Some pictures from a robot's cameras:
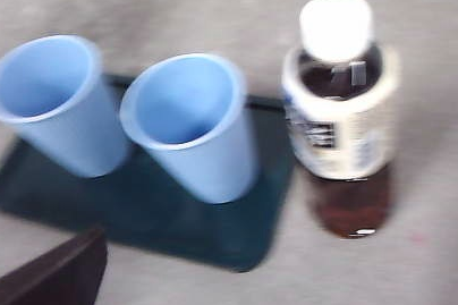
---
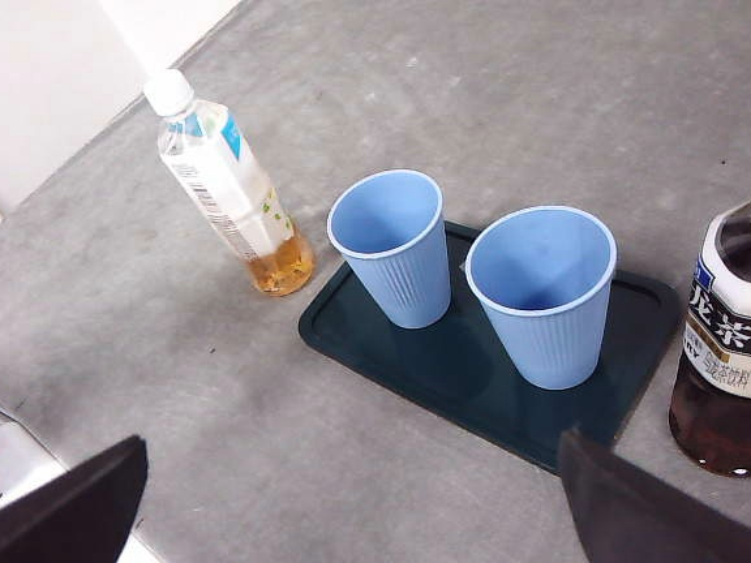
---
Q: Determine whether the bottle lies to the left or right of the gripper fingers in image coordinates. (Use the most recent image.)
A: left
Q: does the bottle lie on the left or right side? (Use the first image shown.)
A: right
